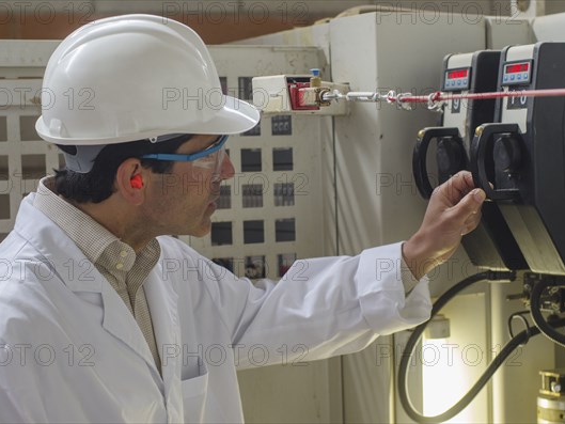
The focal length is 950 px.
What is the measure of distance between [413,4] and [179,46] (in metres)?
1.60

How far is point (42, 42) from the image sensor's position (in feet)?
5.47

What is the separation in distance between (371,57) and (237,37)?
3.65 feet

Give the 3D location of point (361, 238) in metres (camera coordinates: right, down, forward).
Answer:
(0.15, 0.05, 1.75)

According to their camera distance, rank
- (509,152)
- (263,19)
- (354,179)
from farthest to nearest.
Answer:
(263,19) > (354,179) > (509,152)

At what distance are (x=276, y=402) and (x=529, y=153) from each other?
2.26 ft

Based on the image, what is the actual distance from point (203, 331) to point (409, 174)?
46 cm

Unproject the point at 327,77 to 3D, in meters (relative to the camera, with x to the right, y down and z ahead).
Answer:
(0.09, -0.26, 1.82)

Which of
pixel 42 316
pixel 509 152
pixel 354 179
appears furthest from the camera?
pixel 354 179

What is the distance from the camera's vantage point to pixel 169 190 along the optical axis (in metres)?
1.37

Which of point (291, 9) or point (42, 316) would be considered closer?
point (42, 316)

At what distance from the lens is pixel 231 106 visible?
1456 millimetres

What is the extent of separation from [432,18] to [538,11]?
19.9 inches

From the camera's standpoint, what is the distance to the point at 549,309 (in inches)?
65.9

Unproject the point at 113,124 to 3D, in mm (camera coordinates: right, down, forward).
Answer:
(-232, -121, 1299)

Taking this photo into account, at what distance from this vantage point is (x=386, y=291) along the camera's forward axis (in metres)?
1.53

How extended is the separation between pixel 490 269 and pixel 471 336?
16cm

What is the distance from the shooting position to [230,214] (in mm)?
1753

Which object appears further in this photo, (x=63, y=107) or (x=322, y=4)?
(x=322, y=4)

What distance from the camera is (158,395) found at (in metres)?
1.34

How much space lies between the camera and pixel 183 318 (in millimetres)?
1584

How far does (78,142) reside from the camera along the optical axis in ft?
4.30

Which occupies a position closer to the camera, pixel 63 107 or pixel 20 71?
pixel 63 107
